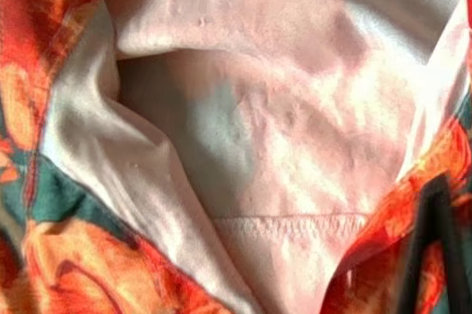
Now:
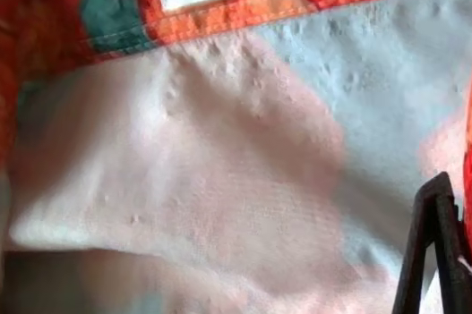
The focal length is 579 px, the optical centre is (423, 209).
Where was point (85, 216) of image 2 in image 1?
[166, 24]
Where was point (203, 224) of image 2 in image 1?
[251, 23]
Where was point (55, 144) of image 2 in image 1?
out of view
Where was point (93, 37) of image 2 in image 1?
out of view
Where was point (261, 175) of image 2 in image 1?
out of view
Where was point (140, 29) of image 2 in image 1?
out of view
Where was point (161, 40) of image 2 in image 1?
out of view
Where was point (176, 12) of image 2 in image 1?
out of view
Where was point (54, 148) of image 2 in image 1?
out of view
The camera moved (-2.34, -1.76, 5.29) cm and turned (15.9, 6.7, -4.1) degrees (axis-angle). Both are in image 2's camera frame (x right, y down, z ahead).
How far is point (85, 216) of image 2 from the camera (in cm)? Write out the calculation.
In image 1: (166, 24)
Lens distortion: small
Without the rotation = (166, 24) rotated by (-15.9, -6.7, 4.1) degrees = (105, 165)
Disparity in y = 165 - 216 = -51 px
Pixels from centre = 165 - 209 = -44 px
Depth = (focal length * move down - pixels from centre * move ahead) / disparity = (579 * (-1.76) - (-44) * 5.29) / (-51) = (-1019.04 - (-232.76)) / (-51) = -786.28 / (-51) = 15.4 cm
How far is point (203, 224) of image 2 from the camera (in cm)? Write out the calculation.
In image 1: (251, 23)
Lens distortion: small
Without the rotation = (251, 23) rotated by (-15.9, -6.7, 4.1) degrees = (193, 172)
Disparity in y = 172 - 224 = -52 px
Pixels from centre = 172 - 209 = -37 px
Depth = (focal length * move down - pixels from centre * move ahead) / disparity = (579 * (-1.76) - (-37) * 5.29) / (-52) = (-1019.04 - (-195.73)) / (-52) = -823.31 / (-52) = 15.8 cm
